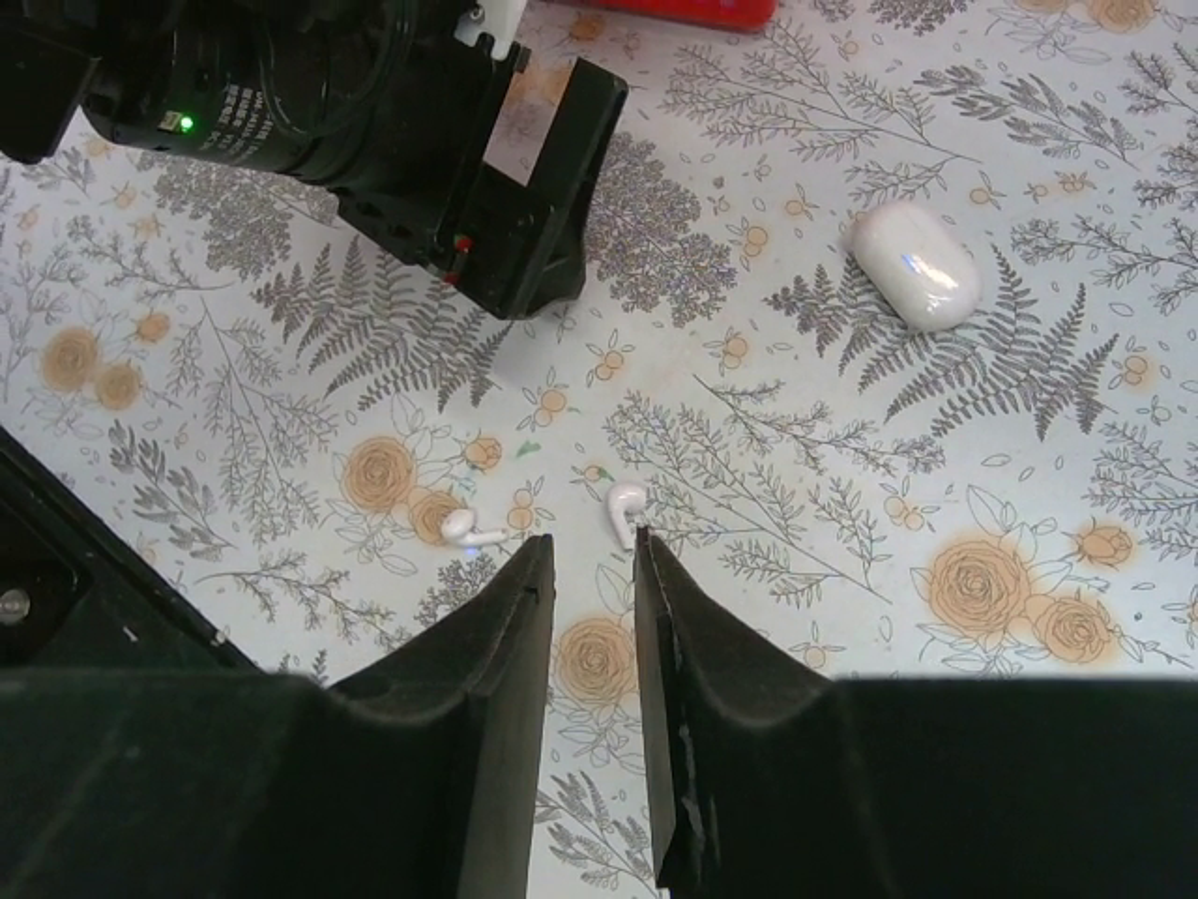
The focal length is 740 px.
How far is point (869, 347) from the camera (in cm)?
35.1
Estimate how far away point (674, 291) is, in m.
0.374
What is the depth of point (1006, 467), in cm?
32.9
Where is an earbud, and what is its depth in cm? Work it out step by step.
Pixel: (626, 497)
Edges: (627, 482), (627, 549)
Apparent size = 549 − 482 = 67 px
Actual size ≈ 3.2 cm
Depth = focal length × actual size ÷ apparent size = 740 × 3.2 ÷ 67 = 35.3 cm
